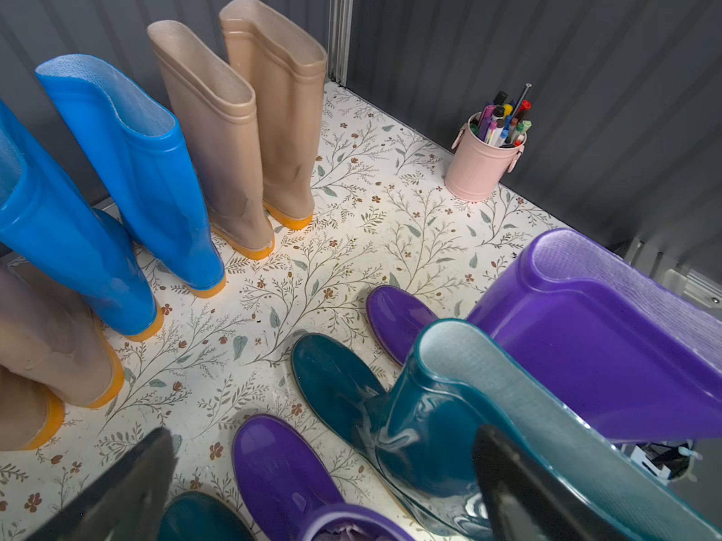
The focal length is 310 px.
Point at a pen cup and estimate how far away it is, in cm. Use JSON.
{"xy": [481, 162], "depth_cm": 52.1}
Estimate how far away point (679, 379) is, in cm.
17.9
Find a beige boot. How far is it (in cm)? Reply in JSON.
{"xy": [209, 94], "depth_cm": 27.6}
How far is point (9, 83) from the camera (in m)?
0.404
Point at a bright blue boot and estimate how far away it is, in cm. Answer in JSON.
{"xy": [124, 128], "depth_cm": 24.2}
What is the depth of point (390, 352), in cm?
40.8
